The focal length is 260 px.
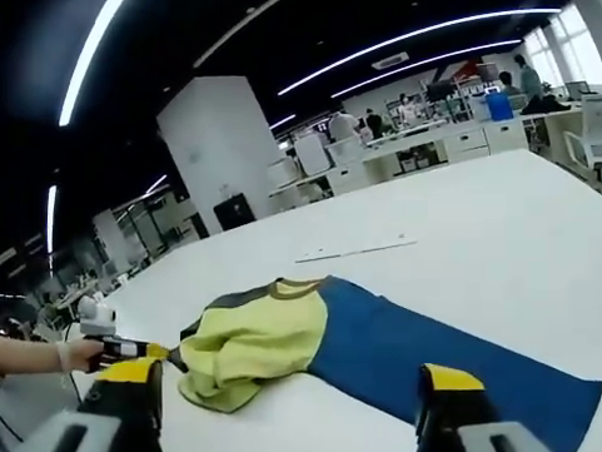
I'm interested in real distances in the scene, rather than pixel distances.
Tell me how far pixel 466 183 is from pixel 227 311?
698 millimetres

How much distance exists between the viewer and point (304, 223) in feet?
3.118

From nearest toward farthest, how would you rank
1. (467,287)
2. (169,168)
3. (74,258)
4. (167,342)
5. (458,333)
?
(458,333), (467,287), (167,342), (169,168), (74,258)

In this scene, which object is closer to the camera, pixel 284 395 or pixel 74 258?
pixel 284 395

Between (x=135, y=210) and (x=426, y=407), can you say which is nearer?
(x=426, y=407)

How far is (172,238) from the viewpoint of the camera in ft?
16.869

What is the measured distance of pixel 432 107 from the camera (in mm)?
4725

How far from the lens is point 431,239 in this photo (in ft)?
1.466

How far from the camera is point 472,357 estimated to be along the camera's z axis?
0.614 feet

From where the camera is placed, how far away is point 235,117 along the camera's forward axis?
311.6 centimetres

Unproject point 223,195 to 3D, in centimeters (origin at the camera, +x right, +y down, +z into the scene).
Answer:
(-93.6, -37.2, 309.4)

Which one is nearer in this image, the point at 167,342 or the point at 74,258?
the point at 167,342

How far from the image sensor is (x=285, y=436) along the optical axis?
19.0cm

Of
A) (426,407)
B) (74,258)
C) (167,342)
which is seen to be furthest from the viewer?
(74,258)

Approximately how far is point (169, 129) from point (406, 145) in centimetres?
296.9

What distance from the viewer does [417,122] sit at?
5.017 meters

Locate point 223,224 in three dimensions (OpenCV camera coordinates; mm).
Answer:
(-907, -20, 3005)

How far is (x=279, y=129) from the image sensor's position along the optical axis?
5.858 m

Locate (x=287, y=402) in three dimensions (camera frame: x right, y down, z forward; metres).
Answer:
(-0.012, 0.187, 0.235)

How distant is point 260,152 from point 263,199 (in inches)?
26.86

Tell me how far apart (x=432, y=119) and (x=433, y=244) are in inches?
220.34

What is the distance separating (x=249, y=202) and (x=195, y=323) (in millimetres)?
2630

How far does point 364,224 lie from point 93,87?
3055 mm
